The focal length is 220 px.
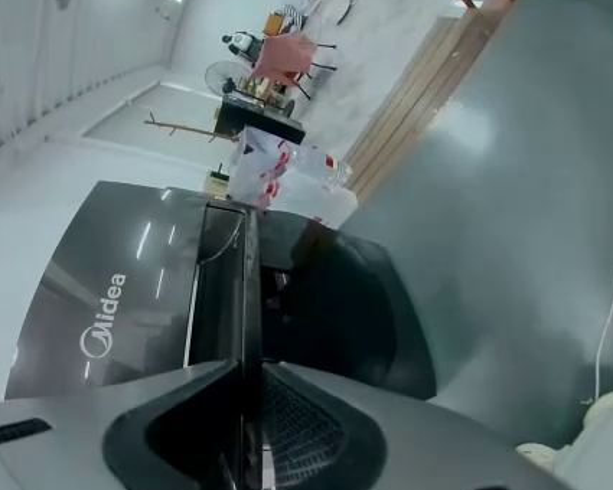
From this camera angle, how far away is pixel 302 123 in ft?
8.811

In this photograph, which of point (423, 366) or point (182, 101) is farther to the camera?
point (182, 101)

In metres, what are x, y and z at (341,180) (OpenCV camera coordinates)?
(0.231, -0.412, 1.410)

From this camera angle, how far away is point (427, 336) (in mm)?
664

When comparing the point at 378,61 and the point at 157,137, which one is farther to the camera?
the point at 157,137

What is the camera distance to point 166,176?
62.05 inches

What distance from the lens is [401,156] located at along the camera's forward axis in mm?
1065

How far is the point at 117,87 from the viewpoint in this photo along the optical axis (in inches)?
82.46

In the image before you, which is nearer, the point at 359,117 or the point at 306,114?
the point at 359,117

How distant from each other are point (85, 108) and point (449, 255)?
139.64 inches

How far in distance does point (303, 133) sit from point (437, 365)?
2.567m

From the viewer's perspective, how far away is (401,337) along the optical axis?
1.895 feet

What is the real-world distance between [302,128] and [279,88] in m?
1.730

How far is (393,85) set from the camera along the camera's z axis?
1.323 m

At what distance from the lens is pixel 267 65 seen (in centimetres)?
199.7

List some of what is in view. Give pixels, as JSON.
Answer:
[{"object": "detergent drawer", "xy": [224, 283]}, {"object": "washing machine", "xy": [101, 303]}]

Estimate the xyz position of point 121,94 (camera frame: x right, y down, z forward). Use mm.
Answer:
(-2629, -2371, 2150)

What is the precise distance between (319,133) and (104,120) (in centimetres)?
265.2
